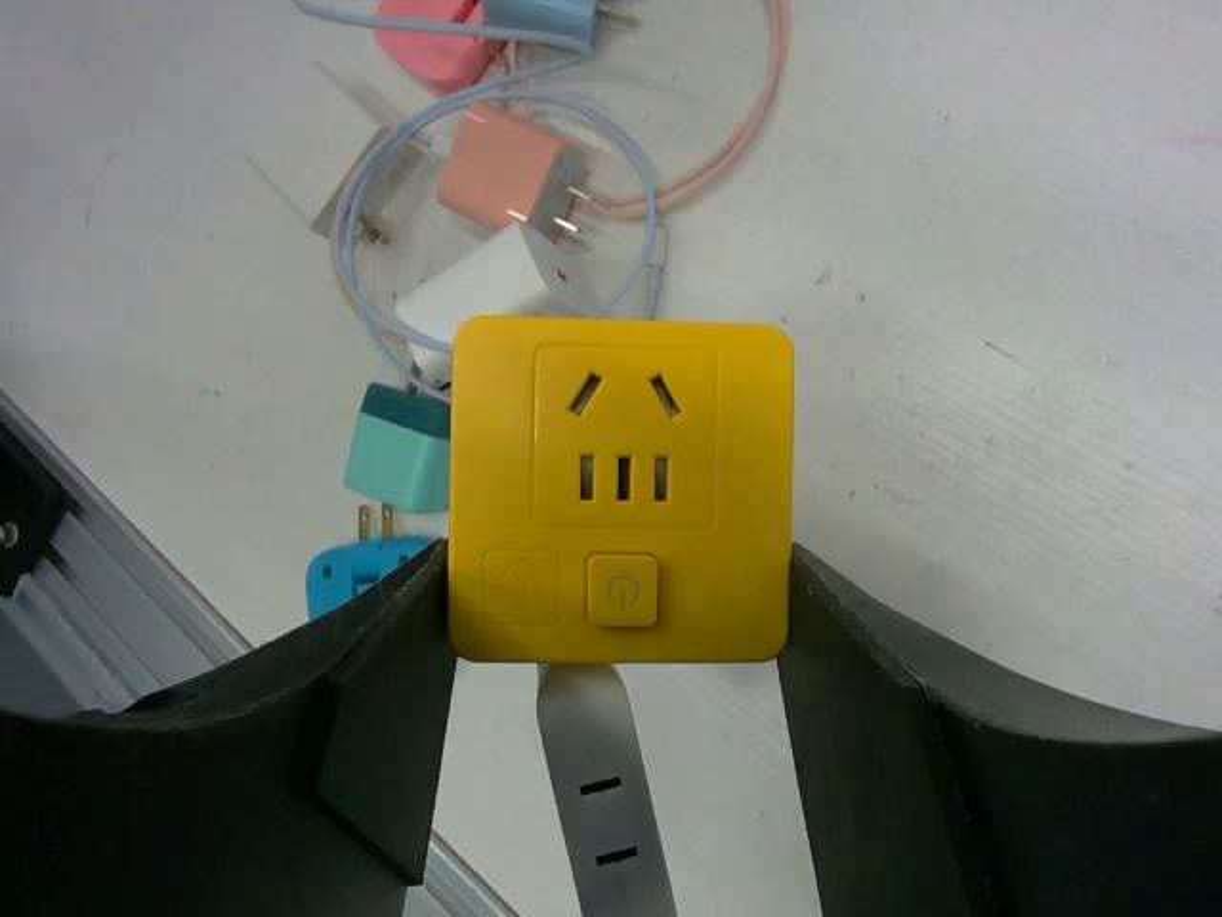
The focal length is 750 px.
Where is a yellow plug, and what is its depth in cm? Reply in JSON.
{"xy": [621, 449], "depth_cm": 12.5}
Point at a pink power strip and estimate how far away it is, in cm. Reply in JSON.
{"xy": [447, 62], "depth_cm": 31.0}
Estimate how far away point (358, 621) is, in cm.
10.0
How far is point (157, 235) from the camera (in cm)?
38.8
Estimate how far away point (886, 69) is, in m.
0.26
